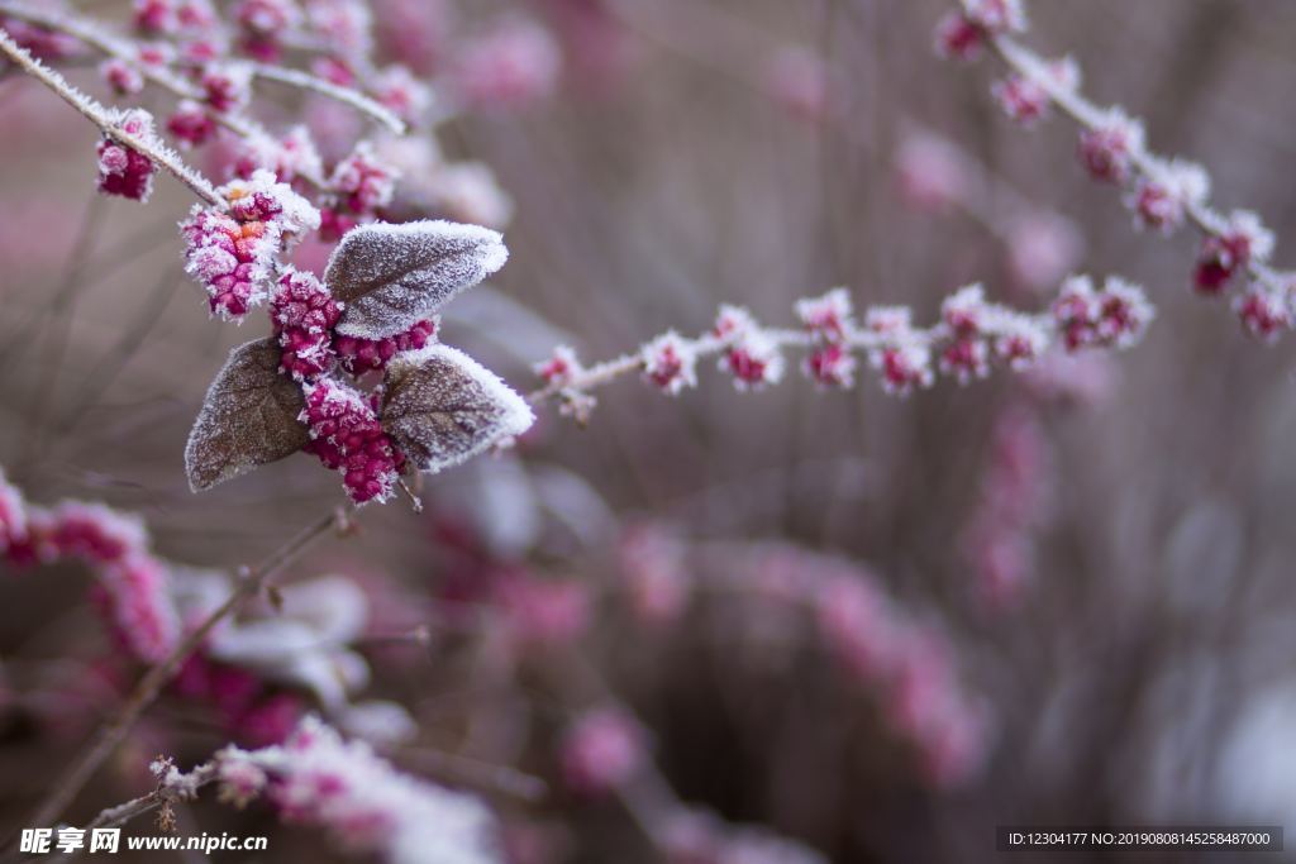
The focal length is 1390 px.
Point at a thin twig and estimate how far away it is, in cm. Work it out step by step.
Position in the image: (1092, 122)
Endpoints: (994, 37), (1280, 287)
Apparent span = √((1280 − 994)² + (287 − 37)²) = 380 px
Physical span ≈ 6.4 cm
Depth = focal length × physical span / apparent span = 1390 × 6.4 / 380 = 23.4 cm
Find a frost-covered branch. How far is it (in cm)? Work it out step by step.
Position in the image: (875, 338)
Endpoints: (528, 395), (1149, 313)
Apparent span = √((1149 − 528)² + (395 − 313)²) = 626 px
Physical span ≈ 10.2 cm
Depth = focal length × physical span / apparent span = 1390 × 10.2 / 626 = 22.6 cm
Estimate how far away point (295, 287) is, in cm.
19.5
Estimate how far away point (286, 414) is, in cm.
19.6
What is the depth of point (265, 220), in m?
0.191
